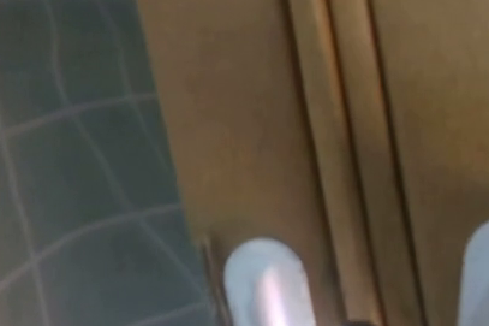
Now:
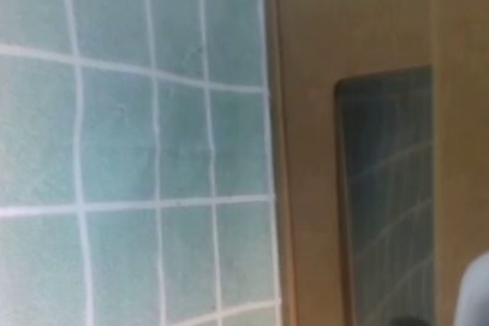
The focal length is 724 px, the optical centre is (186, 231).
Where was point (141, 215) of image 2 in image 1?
out of view
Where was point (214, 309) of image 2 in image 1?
out of view
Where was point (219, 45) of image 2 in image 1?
out of view
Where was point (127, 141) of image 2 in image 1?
out of view
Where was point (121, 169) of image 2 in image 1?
out of view
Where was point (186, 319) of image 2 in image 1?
out of view
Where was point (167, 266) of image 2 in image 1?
out of view
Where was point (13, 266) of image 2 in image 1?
out of view
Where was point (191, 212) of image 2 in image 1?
out of view
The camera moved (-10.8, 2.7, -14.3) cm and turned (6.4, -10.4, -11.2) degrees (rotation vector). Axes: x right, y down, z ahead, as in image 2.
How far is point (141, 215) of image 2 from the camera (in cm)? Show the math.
Same point in image 1: out of view, so can't triangulate
Depth by eye ≈ 27.3 cm
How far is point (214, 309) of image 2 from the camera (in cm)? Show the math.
Same point in image 1: out of view, so can't triangulate
Depth by eye ≈ 30.8 cm
